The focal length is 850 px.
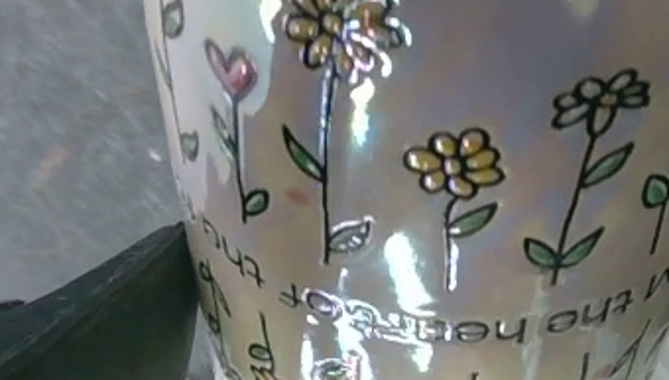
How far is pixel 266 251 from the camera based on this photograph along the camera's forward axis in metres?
0.10

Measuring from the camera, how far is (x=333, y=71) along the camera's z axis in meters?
0.08

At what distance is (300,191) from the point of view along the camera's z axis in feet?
0.30

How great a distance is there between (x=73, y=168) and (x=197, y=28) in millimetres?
369

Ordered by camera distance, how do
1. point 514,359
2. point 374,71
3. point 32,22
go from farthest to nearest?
point 32,22 → point 514,359 → point 374,71

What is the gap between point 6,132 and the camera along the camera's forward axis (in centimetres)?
46.1

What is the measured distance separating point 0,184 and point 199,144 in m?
0.46

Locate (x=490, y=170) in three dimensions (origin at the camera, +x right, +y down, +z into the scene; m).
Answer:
(0.015, -0.002, 0.083)

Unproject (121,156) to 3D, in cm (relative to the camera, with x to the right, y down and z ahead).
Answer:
(-9.3, -1.5, 39.3)

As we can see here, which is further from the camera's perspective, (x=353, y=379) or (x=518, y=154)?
(x=353, y=379)

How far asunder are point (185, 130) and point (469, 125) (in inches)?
1.46

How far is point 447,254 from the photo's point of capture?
0.298ft

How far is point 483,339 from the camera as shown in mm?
100

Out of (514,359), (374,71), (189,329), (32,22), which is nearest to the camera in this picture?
(374,71)

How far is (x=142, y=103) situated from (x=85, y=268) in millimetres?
206

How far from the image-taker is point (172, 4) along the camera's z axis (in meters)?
0.09

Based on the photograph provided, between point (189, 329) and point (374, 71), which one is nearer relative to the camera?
point (374, 71)

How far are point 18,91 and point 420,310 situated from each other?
36.0cm

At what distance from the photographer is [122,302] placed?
111mm

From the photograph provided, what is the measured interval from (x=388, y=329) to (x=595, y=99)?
0.04m

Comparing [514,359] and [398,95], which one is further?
[514,359]

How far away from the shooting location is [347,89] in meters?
0.08

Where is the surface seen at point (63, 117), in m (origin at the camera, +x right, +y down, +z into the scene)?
(-0.121, -0.034, 0.404)
